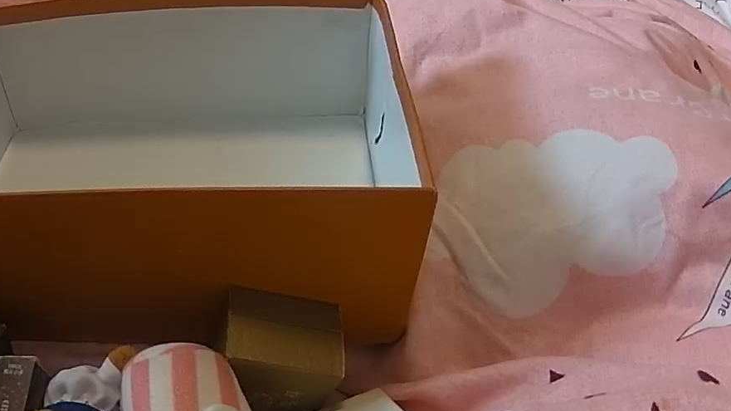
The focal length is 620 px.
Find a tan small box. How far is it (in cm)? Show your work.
Position in the image: (283, 345)
Edges: (219, 349), (344, 370)
Apparent span = sqrt((344 - 219)^2 + (370 - 349)^2) = 127 px
Physical span ≈ 6.3 cm
Depth = focal length * physical span / apparent span = 620 * 6.3 / 127 = 30.8 cm
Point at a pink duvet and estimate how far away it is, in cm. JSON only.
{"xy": [693, 251], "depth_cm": 28.7}
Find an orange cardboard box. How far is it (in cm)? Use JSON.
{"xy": [98, 165], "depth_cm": 46.9}
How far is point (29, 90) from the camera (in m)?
0.47
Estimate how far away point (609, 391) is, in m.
0.24
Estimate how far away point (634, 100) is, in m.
0.34
